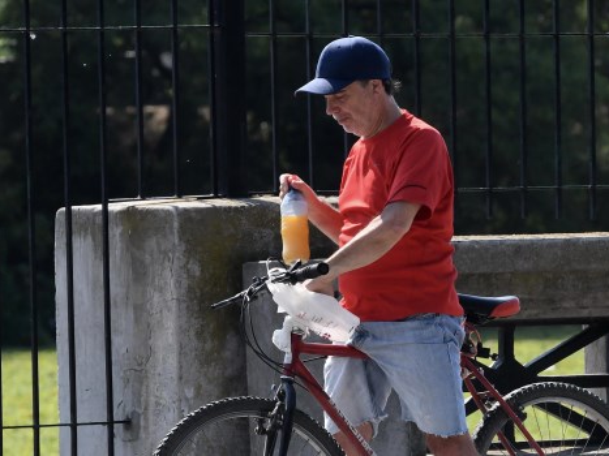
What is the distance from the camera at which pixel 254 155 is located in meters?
48.1

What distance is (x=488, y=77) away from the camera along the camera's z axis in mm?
15298

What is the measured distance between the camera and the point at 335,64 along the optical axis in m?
11.3

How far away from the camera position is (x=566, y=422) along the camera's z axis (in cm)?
1366

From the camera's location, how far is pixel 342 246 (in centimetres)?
1130

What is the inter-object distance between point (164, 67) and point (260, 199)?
126ft

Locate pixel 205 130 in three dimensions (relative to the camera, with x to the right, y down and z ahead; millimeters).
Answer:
(-1328, -1302, 49671)

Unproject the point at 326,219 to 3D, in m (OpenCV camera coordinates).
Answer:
(0.07, -0.03, 12.00)

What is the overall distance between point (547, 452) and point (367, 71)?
243 cm

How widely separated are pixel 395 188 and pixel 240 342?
3.30 m

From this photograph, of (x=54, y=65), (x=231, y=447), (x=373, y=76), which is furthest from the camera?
(x=54, y=65)

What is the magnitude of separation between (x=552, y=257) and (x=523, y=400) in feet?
7.35

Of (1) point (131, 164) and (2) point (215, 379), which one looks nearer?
(2) point (215, 379)

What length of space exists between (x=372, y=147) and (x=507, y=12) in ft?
135

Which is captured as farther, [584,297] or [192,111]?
[192,111]

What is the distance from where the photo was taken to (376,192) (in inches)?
448

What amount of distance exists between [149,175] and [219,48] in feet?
110

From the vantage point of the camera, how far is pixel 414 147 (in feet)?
36.4

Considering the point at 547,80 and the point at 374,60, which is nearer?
the point at 374,60

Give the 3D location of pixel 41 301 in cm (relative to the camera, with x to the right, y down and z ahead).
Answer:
(-359, 100, 5054)

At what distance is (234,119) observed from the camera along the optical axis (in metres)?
14.7

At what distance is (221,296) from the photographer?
14121 millimetres

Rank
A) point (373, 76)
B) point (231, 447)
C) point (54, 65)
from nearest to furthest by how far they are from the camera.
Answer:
point (373, 76)
point (231, 447)
point (54, 65)
